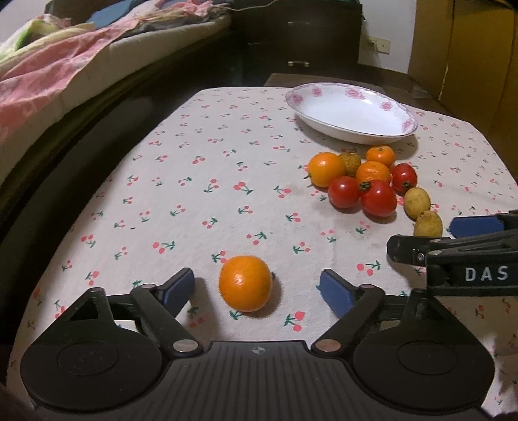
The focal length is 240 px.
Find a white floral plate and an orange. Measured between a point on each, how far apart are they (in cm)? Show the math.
White floral plate: at (356, 114), depth ~ 31.9 cm
Orange: at (245, 277), depth ~ 13.3 cm
Offset in the image plane ~ 24.4 cm
Depth offset = 31.9 - 13.3 = 18.6 cm
Total distance = sqrt(offset in the image plane**2 + depth offset**2) = sqrt(24.4**2 + 18.6**2) = 30.7 cm
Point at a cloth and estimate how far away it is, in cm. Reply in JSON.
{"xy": [214, 186], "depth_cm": 22.7}
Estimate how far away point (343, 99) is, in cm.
34.4
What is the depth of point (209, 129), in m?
0.304
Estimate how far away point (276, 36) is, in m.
0.836
